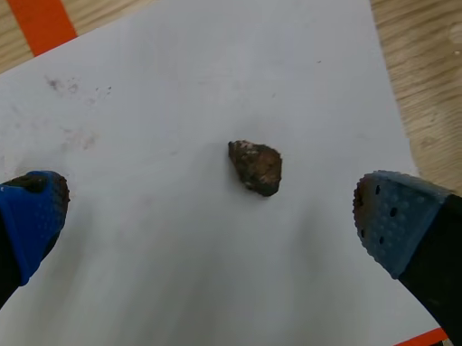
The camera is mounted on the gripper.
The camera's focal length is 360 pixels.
Operator: Measured side to side, is the small brown mineral larger than 4 centimeters? Write 1 for yes and 0 for no.
Robot: 0
Operator: which is deeper the white paper or the small brown mineral
Robot: white paper
Operator: How far apart are the small brown mineral located at (x=255, y=166) and the white paper located at (x=161, y=264) in real space, point to point in centimetres? Digits only.
Robot: 6.5
